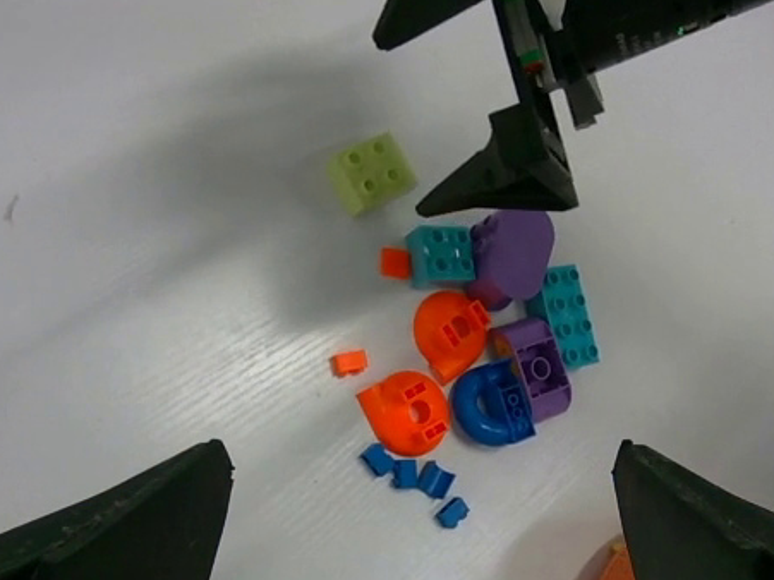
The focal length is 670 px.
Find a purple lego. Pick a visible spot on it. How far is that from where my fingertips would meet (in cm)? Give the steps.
Where the fingertips would meet: at (418, 460), depth ≈ 14.9 cm
Purple lego: at (513, 239), depth ≈ 38.5 cm
Ahead = object depth - fingertip depth = 38.5 - 14.9 = 23.6 cm
Right of the fingertips ≈ 4.4 cm
Down from the fingertips ≈ -9.7 cm
Distance = sqrt(ahead^2 + right^2 + down^2) = sqrt(23.6^2 + 4.4^2 + (-9.7)^2) = 25.9 cm
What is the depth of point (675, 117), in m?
0.515
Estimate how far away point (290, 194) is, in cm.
35.7
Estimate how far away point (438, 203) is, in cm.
32.3
